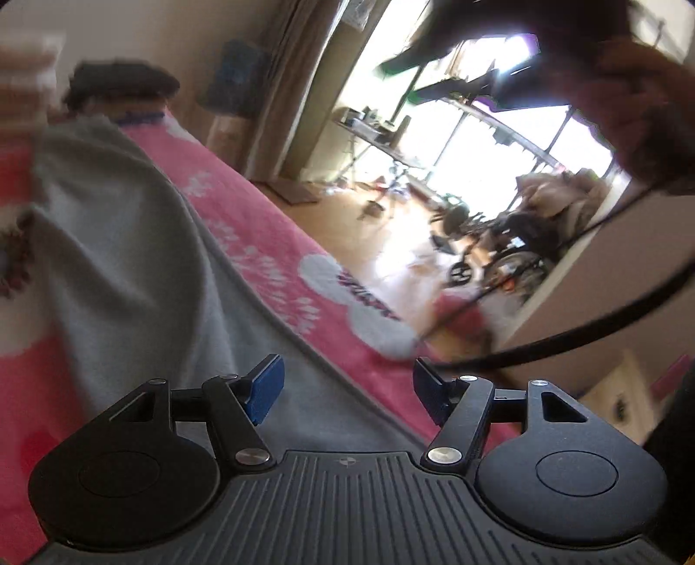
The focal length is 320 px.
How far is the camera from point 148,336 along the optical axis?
237 mm

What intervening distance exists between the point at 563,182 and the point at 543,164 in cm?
123.4

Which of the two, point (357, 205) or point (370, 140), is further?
point (357, 205)

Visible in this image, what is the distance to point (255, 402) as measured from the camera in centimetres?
10.1

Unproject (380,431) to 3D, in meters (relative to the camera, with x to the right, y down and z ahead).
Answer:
(0.029, 0.136, 0.285)

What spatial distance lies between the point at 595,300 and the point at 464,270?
35.26 inches

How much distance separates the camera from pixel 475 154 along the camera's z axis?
256.7 centimetres

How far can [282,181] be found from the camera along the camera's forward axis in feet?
6.154

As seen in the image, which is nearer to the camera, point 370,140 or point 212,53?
point 212,53

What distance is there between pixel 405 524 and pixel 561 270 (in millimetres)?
1397

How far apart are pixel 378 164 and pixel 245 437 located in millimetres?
2565

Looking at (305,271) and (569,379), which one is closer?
(305,271)

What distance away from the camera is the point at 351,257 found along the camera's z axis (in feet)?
5.314

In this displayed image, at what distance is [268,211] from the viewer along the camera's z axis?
0.512 m

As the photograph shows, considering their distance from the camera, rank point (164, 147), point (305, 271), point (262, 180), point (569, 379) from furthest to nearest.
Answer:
point (262, 180), point (569, 379), point (164, 147), point (305, 271)

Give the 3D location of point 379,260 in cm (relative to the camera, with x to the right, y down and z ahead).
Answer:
(15.5, -14.1, 173.9)

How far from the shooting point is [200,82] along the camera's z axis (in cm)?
137.1

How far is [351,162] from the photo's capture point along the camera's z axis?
219.6 centimetres

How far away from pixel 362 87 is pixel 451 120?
3.904 ft

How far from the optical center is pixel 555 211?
4.218ft

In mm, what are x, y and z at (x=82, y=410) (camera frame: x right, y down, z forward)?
(-201, 93, 169)

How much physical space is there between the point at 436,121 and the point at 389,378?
9.420 ft

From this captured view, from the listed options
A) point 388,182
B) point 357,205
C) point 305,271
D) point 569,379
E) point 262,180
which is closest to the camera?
point 305,271
